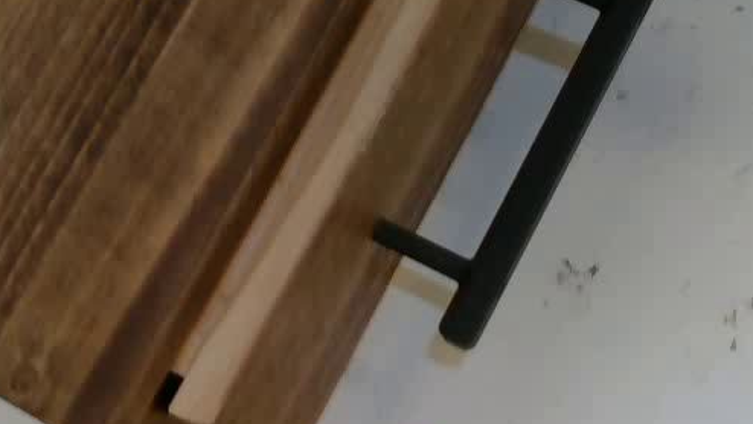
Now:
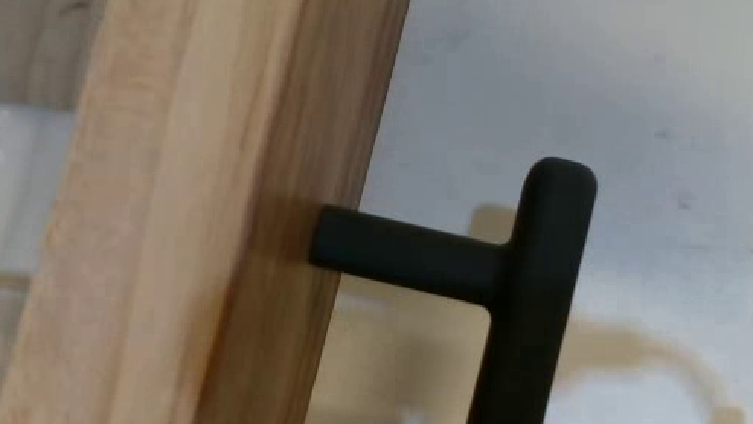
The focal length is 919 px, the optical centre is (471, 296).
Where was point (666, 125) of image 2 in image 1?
out of view
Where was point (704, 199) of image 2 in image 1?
out of view
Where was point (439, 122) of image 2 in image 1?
out of view
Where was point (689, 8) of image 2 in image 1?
out of view
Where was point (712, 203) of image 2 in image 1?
out of view
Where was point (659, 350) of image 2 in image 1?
out of view
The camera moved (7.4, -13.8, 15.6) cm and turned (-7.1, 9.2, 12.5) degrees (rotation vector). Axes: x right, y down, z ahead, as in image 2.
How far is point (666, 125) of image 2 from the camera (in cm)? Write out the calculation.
In image 1: out of view, so can't triangulate
Depth by eye ≈ 26.2 cm
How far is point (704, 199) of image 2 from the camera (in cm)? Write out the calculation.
In image 1: out of view, so can't triangulate
Depth by eye ≈ 26.1 cm
